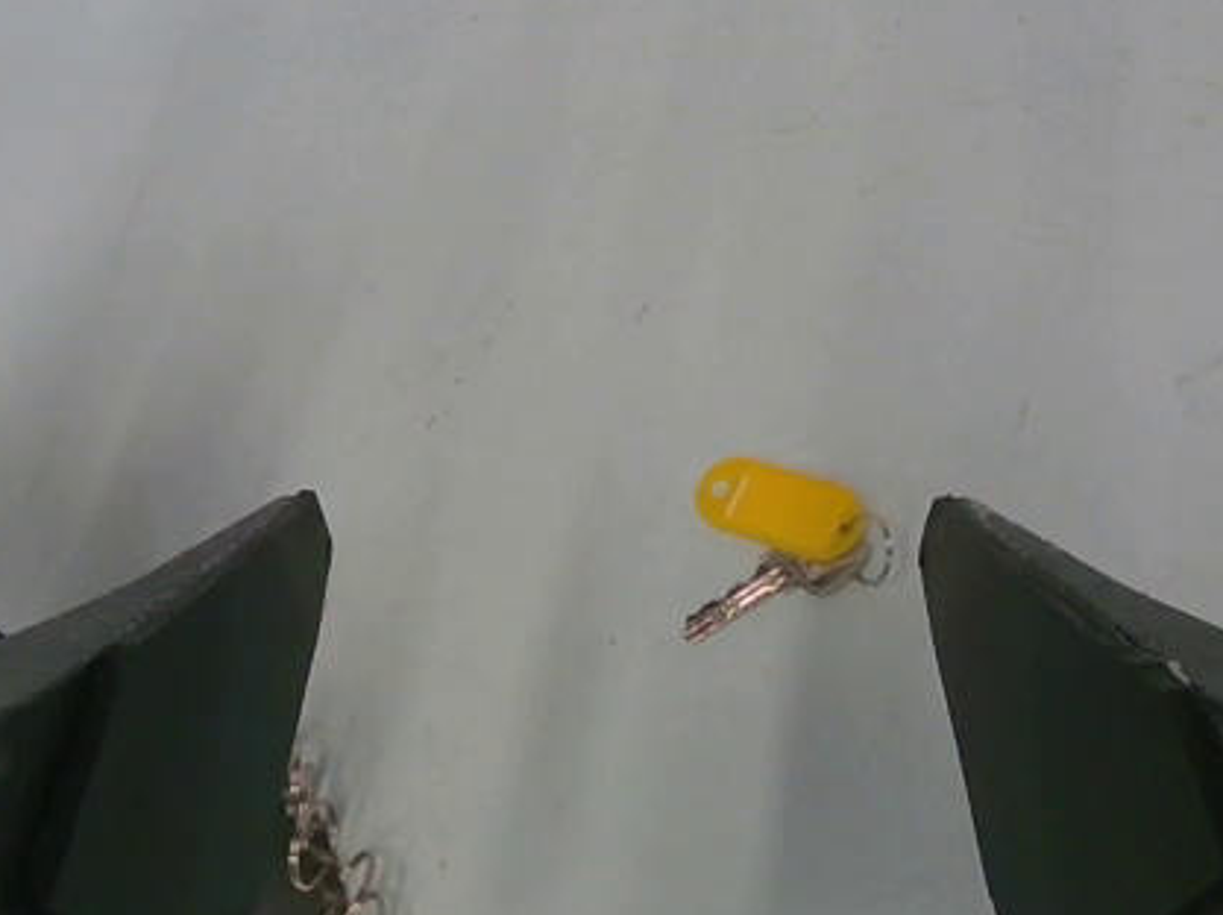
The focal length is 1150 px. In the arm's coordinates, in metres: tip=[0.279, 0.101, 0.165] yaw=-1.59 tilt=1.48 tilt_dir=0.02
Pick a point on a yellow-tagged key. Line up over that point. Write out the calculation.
Yellow-tagged key: at (775, 508)
Going straight down, the gripper lands at: (867, 797)
Gap right in the image: about -0.014 m
Gap up in the image: about 0.076 m
Image right, in the arm's axes = (cos(yaw), sin(yaw)) = (cos(-1.59), sin(-1.59)) = (-0.019, -1.000)
Image up, in the arm's axes = (-sin(yaw), cos(yaw)) = (1.000, -0.019)
Move = gap right * image right + gap up * image up = -0.014 * (-0.019, -1.000) + 0.076 * (1.000, -0.019) = (0.076, 0.013) m
Target = tip + move = (0.279, 0.101) + (0.076, 0.013) = (0.355, 0.114) m
Length of the move = sqrt(0.076^2 + 0.013^2) = 0.077 m
Lined up to begin with (within 0.02 m)? 0.077 >= 0.02, so no
